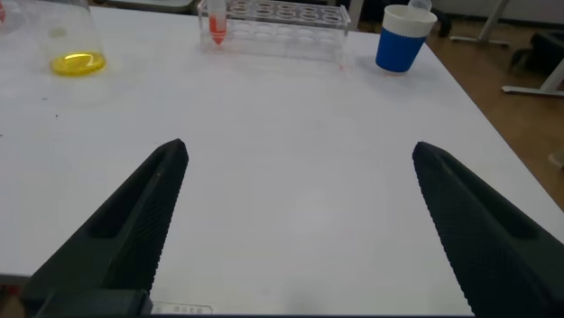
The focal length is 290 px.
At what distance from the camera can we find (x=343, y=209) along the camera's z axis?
0.922 feet

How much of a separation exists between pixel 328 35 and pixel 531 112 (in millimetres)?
2062

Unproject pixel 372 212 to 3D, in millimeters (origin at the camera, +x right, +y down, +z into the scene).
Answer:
(86, 52, 281)

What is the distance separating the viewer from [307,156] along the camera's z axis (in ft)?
1.083

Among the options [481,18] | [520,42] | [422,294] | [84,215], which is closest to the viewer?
[422,294]

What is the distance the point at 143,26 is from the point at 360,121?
45.5 cm

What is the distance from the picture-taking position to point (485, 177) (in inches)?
13.06

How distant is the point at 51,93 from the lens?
0.375m

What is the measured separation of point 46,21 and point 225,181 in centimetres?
30.9

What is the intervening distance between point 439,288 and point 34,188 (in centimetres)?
36.4

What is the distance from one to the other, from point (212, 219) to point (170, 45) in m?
0.379

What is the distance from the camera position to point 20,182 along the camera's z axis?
0.269 m

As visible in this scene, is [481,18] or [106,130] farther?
[481,18]

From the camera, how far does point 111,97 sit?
38.2 centimetres

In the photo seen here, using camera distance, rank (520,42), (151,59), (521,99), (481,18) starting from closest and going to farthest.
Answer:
(151,59)
(521,99)
(520,42)
(481,18)

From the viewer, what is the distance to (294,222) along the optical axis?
265 millimetres

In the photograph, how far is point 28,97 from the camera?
36.5cm

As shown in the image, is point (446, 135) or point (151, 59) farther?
point (151, 59)

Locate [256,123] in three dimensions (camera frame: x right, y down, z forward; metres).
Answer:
(-0.032, -0.044, 0.367)

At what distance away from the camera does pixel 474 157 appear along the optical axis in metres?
0.356

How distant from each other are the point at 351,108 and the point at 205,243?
27.1 cm

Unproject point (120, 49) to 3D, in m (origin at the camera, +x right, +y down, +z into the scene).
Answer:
(-0.270, -0.183, 0.484)

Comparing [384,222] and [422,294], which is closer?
[422,294]
